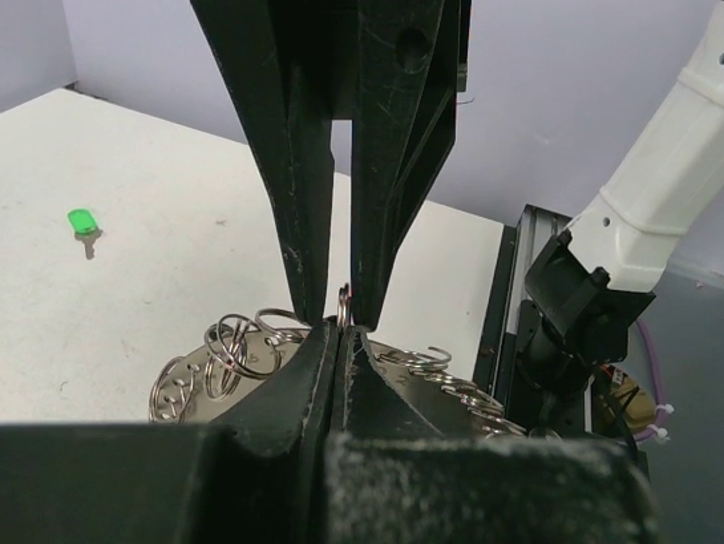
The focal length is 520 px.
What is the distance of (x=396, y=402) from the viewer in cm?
8.9

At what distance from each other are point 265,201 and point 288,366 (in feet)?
1.853

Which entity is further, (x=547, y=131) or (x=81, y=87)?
(x=81, y=87)

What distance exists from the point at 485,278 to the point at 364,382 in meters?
0.527

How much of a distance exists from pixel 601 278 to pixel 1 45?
795 mm

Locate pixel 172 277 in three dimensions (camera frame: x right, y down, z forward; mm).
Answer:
(-192, 5, 526)

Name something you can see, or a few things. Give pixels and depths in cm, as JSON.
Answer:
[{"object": "green-headed key", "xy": [84, 222], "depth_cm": 55.9}]

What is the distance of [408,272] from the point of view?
592mm

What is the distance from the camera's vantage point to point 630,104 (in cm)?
61.0

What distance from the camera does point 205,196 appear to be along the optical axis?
63.9 centimetres

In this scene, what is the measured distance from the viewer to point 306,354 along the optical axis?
0.378ft

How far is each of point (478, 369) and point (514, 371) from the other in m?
0.033

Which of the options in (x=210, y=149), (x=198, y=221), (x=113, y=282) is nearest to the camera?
(x=113, y=282)

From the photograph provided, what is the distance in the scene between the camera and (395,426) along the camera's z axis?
0.078 metres

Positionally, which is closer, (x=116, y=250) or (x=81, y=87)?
(x=116, y=250)

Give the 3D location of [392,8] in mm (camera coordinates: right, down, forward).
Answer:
(7, -59, 116)

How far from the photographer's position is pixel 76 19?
0.772 m

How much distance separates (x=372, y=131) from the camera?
5.19 inches
